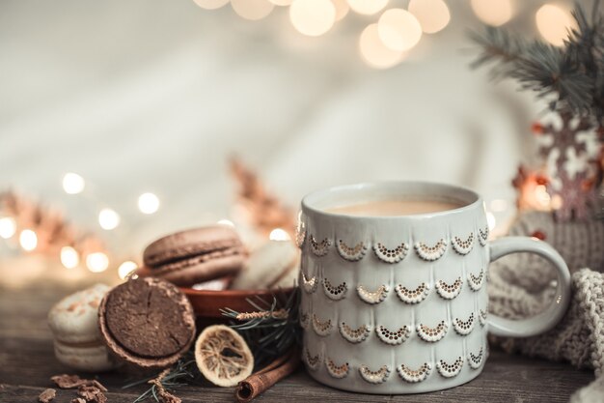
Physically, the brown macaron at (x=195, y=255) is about 5.0 cm in length.
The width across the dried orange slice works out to 3.0 cm.
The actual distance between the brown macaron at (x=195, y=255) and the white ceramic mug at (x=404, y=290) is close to 12.1 cm.
